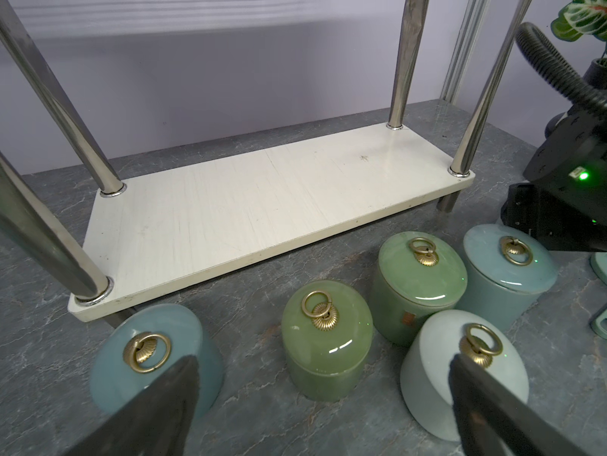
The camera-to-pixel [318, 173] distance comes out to 0.370 meters.
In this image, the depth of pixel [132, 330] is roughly 0.204 meters.
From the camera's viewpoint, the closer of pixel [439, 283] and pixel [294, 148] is pixel [439, 283].
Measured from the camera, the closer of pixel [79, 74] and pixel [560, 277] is pixel [560, 277].
